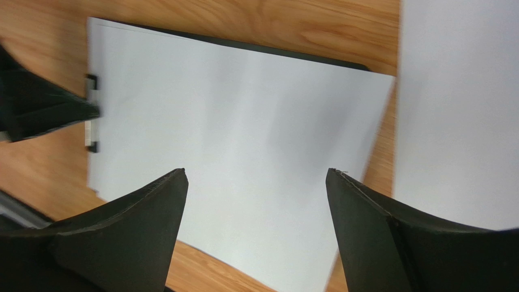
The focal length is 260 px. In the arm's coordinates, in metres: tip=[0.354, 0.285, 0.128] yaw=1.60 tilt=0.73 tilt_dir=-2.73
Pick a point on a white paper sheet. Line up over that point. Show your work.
White paper sheet: at (254, 118)
Going straight down, the gripper lands at: (293, 140)
Gap right in the picture ≈ -0.038 m
Gap up in the picture ≈ 0.019 m
Picture right, in the arm's axes = (cos(yaw), sin(yaw)) = (cos(1.60), sin(1.60)) = (-0.029, 1.000)
Picture up, in the arm's axes = (-sin(yaw), cos(yaw)) = (-1.000, -0.029)
Move = gap right × picture right + gap up × picture up = -0.038 × (-0.029, 1.000) + 0.019 × (-1.000, -0.029) = (-0.018, -0.039) m
Target = tip + move = (0.354, 0.285) + (-0.018, -0.039) = (0.336, 0.246) m
Distance to move = √((-0.018)² + (-0.039)²) = 0.043 m
Lined up already (within 0.02 m)? 0.043 ≥ 0.02, so no
